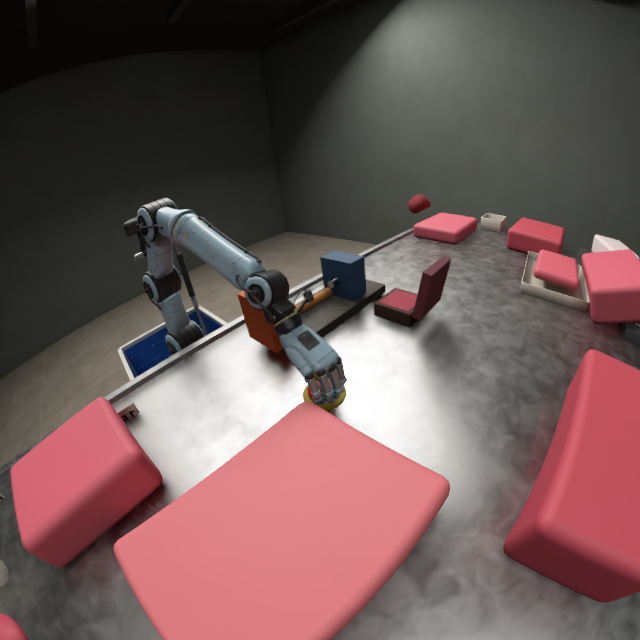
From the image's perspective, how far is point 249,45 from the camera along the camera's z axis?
323.5cm

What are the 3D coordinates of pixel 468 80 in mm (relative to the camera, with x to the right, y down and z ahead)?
(1648, -2659, 2123)

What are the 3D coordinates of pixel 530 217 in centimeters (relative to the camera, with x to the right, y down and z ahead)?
(234.7, -114.3, 248.7)

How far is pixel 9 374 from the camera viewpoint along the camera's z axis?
2.364 m

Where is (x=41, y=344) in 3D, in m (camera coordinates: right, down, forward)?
(-4.010, 0.353, 2.778)

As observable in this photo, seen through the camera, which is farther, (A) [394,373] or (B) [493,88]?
(B) [493,88]

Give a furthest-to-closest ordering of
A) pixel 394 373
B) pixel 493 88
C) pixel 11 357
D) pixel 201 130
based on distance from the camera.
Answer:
pixel 201 130, pixel 11 357, pixel 493 88, pixel 394 373

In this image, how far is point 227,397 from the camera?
2.381 feet

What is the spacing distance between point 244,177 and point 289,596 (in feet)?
17.366

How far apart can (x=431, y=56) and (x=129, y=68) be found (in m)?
4.092

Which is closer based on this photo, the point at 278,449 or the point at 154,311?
the point at 278,449

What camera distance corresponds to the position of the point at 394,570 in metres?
0.278

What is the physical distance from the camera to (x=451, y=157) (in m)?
2.810

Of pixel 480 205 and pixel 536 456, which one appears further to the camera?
pixel 480 205

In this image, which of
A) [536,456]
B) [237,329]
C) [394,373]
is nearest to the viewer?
[536,456]

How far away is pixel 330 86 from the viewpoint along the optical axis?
3.293 m

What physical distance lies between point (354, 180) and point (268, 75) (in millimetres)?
2730

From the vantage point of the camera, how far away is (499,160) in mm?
2428

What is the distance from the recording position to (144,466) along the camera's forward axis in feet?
1.472

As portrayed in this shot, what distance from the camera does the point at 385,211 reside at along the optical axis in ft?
12.663

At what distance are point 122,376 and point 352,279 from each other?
237.3 centimetres

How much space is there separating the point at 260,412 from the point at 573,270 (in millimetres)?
1350

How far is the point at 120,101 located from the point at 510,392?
16.492ft
